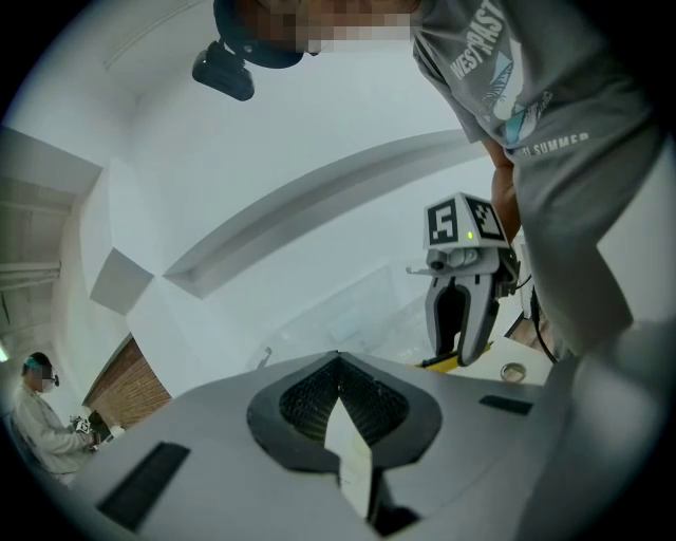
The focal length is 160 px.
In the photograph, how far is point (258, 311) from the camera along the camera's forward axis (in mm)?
644

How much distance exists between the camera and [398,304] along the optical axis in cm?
68.7

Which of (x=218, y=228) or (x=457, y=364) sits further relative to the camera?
(x=218, y=228)

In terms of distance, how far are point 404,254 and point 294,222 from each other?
1.652ft

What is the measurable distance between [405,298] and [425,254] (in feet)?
0.78

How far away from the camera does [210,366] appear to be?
18.60 inches

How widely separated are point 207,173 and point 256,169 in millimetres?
192

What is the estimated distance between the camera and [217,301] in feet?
2.02

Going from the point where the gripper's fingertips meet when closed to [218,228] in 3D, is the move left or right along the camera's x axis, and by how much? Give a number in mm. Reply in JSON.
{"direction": "left", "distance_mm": 420}

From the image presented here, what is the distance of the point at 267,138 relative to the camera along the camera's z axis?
1.423ft

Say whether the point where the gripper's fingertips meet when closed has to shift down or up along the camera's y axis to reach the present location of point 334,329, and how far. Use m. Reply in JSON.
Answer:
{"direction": "down", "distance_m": 0.198}

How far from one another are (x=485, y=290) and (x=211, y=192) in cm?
72.5

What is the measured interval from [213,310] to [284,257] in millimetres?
425

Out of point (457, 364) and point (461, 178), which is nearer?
point (457, 364)

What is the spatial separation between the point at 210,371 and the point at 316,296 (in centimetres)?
53.4

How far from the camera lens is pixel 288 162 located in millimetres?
456

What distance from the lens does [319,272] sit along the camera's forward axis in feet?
2.18

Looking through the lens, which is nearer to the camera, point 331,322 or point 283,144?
point 283,144

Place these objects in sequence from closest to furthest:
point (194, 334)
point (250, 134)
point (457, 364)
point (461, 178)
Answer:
point (457, 364) < point (250, 134) < point (194, 334) < point (461, 178)

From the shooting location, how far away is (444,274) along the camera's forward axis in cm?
19.7

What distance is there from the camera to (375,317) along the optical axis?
68.1 cm

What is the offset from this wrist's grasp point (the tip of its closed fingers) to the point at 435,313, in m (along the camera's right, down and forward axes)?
(0.123, 0.004, 0.083)

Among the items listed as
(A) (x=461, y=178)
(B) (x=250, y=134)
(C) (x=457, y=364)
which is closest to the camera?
(C) (x=457, y=364)

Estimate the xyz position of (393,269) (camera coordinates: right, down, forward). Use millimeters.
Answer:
(243, -6, 685)

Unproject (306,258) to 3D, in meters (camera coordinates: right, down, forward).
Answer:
(-0.133, -0.054, 0.654)

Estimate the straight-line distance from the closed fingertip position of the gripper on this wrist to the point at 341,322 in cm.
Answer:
58.6

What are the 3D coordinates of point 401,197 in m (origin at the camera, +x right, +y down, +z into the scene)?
(0.297, -0.350, 0.683)
